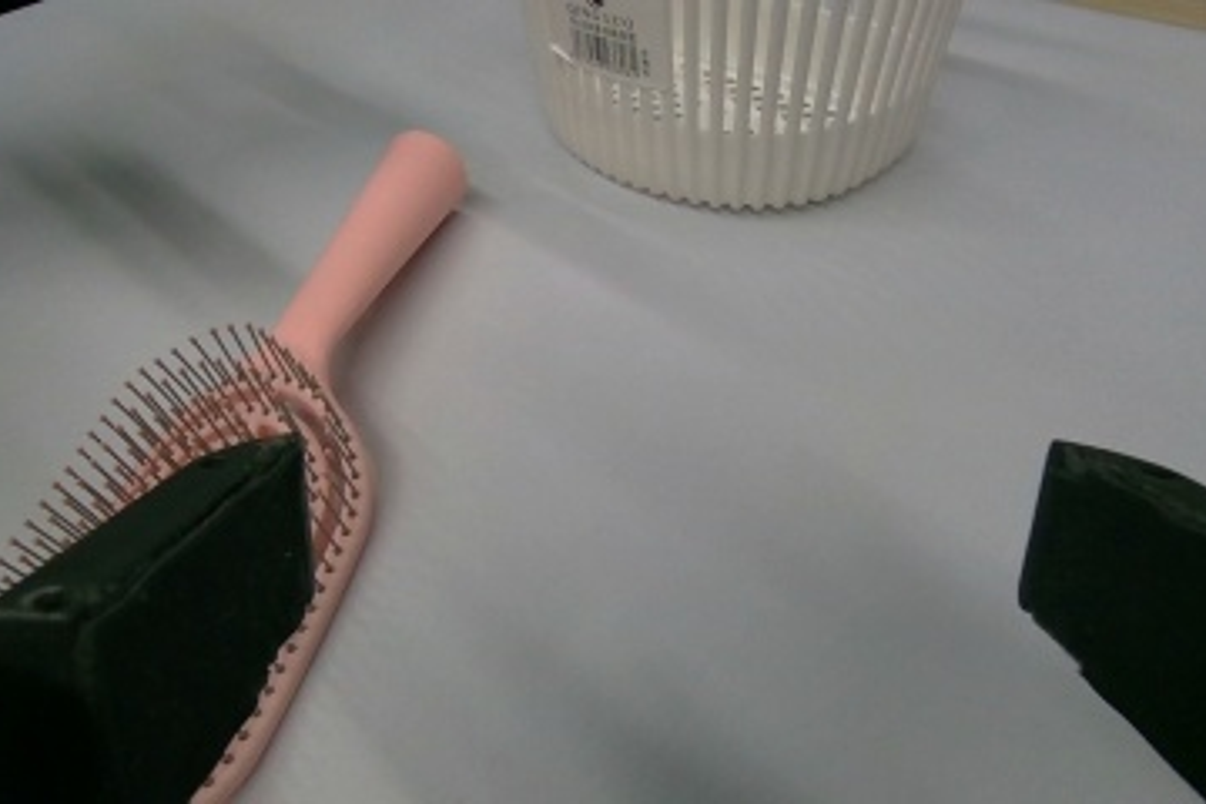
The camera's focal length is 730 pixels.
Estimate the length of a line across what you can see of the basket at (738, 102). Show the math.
Actual size ≈ 13.1 cm
Opposite edges: (544, 105), (926, 105)
Size in pixels = 926 - 544 = 382 px
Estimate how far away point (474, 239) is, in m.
0.256
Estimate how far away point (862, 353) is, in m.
0.205
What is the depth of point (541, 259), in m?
0.245
